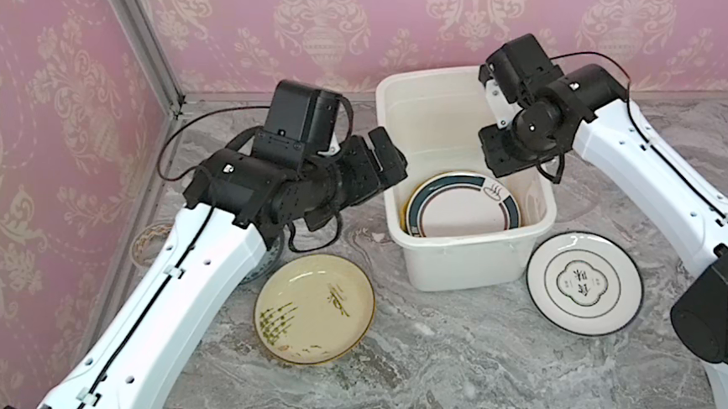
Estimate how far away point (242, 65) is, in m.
1.222
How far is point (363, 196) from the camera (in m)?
0.674
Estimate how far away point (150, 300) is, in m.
0.452
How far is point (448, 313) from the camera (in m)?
0.947
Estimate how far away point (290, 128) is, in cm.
56.3
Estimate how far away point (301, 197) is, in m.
0.549
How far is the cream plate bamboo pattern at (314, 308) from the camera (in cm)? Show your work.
Edges: (250, 308), (379, 308)
Actual span: about 19.3 cm
Span in pixels = 379 - 250 = 129 px
Focal length: about 620 px
Distance from the camera = focal length * actual span / span in pixels = 620 * 19.3 / 129 = 92.8 cm
